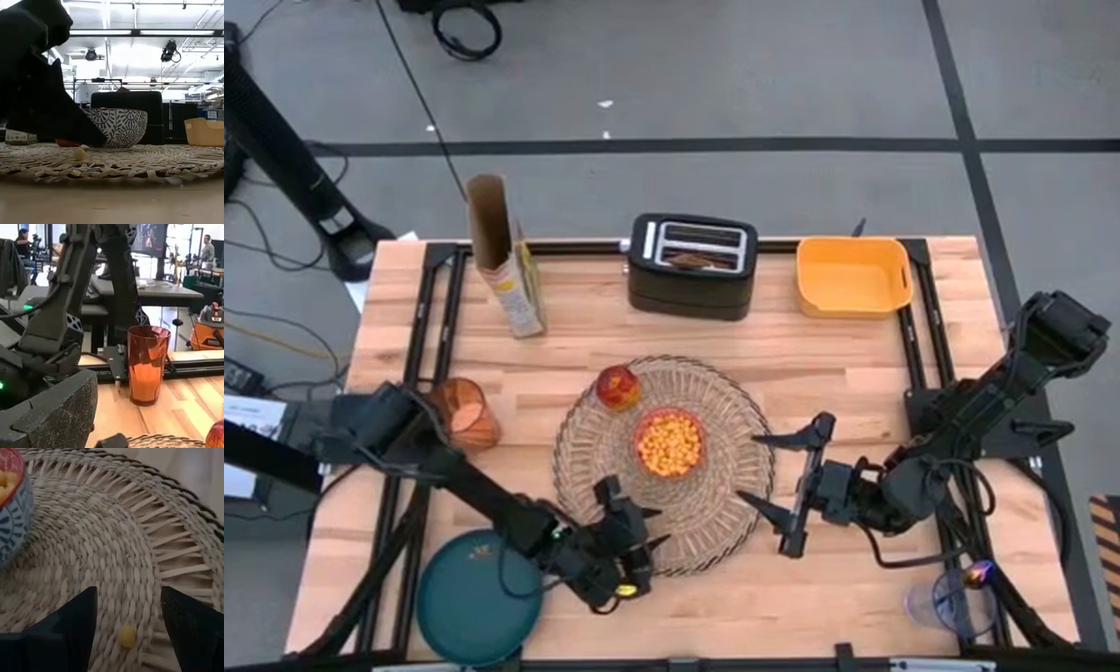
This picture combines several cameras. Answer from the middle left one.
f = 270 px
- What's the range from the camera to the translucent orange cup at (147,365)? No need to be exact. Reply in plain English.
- Relative to the camera, the translucent orange cup at (147,365) sits at a depth of 55 centimeters.
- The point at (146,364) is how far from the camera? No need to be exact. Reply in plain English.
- The point at (146,364) lies at roughly 55 centimeters from the camera.
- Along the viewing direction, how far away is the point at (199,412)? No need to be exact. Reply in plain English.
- The point at (199,412) appears at a camera distance of 55 centimeters.
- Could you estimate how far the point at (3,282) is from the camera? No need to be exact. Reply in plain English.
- From the lens, the point at (3,282) is about 363 centimeters away.
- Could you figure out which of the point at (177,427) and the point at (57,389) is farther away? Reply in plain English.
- Of the point at (177,427) and the point at (57,389), the camera is farther from the point at (177,427).
